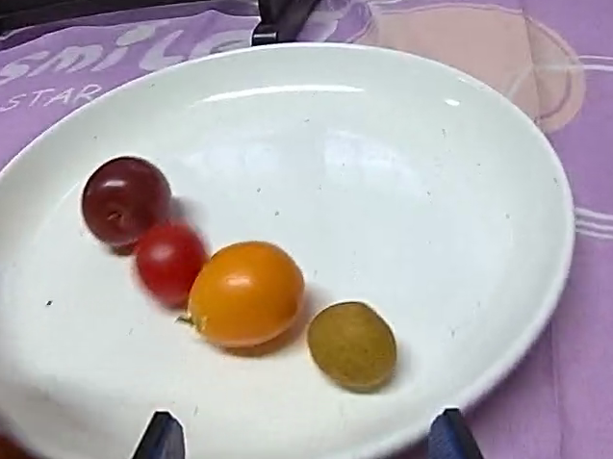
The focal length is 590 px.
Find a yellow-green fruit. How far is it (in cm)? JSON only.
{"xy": [353, 345], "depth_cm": 17.6}
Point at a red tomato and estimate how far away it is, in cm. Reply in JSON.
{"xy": [170, 261], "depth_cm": 21.0}
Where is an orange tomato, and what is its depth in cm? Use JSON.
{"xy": [247, 294], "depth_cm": 18.6}
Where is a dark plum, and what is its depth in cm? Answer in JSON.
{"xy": [124, 203], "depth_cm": 22.9}
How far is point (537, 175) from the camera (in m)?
0.222
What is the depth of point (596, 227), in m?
0.225
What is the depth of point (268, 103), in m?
0.306
